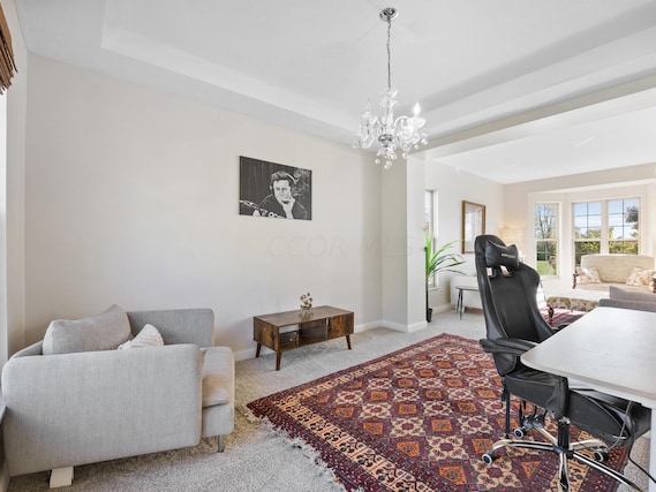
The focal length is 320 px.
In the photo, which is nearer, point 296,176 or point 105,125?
point 105,125

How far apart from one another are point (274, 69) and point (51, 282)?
2.47 metres

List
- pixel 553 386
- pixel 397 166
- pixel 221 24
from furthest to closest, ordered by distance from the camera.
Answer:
pixel 397 166 → pixel 221 24 → pixel 553 386

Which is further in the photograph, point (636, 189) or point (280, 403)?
point (636, 189)

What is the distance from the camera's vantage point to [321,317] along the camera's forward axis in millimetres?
3371

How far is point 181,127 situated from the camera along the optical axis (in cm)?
302

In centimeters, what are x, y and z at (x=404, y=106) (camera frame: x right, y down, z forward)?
(86, -157, 359)

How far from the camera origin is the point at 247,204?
342cm

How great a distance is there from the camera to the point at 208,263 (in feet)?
10.4

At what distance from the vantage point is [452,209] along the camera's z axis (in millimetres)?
5982

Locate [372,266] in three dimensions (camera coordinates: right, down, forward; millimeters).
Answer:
(662, 301, 4665)

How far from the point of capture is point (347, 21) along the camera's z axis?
2.25 m

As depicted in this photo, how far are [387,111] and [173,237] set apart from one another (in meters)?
2.16

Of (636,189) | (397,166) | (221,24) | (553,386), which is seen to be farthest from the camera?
(636,189)

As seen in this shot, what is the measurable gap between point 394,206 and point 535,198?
466cm

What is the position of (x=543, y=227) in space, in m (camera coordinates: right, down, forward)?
(5.02, -0.43, 7.30)

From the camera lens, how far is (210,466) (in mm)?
1776

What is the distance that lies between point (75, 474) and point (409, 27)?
341 cm

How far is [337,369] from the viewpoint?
310 cm

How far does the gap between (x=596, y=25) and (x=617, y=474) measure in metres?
2.79

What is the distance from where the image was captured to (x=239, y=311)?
3388mm

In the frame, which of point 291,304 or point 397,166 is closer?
point 291,304

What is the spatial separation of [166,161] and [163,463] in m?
2.31
